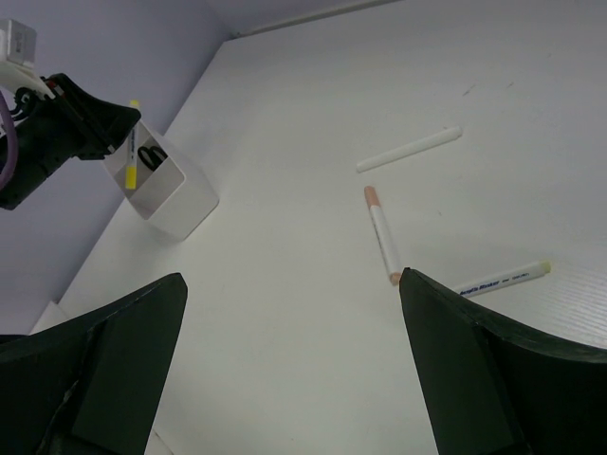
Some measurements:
Q1. The distance from the gripper fingertips to the all-white pen located at (410, 151) is what? In m, please. No need to be exact.
A1. 0.31 m

Q2. How far left or right of the fingertips is the pink-ended pen located at (381, 236)? In m, please. No need to be exact.
A2. right: 0.08 m

Q3. What is the forward (approach-axis) distance from the jaw tips to the pink-ended pen located at (381, 236)? In m, please. No need to be exact.
A3. 0.16 m

Q4. State the lateral offset of the green-ended pen located at (503, 279) with respect to the gripper tips. In m, please. No need to be exact.
A4. right: 0.17 m

